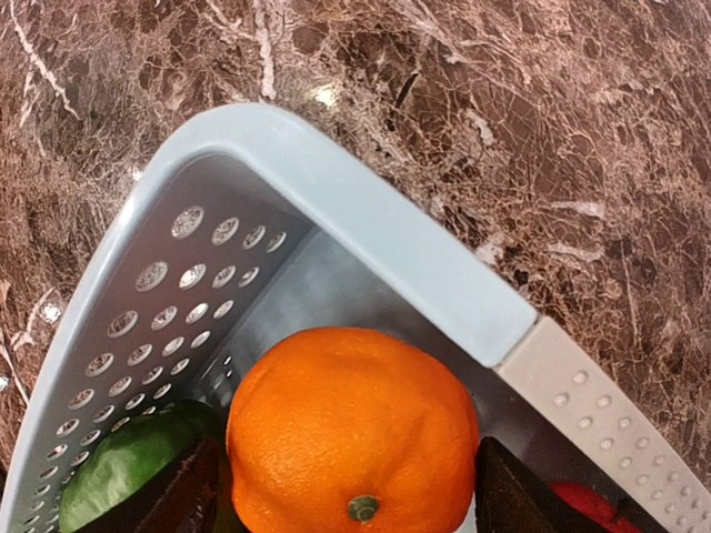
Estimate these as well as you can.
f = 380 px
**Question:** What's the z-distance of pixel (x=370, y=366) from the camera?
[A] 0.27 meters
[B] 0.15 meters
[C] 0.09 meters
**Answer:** C

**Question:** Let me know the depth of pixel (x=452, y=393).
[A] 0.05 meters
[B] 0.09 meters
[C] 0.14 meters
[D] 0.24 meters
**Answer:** B

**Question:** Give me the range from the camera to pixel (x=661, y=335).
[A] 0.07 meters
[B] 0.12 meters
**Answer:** B

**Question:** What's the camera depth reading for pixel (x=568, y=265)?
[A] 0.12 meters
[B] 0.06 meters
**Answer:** A

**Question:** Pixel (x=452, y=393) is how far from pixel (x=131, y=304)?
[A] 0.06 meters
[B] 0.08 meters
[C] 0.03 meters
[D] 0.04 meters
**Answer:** B

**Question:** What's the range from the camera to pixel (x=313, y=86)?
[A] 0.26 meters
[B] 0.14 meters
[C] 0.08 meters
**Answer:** B

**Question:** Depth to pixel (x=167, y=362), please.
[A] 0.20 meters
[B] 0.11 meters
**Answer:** B

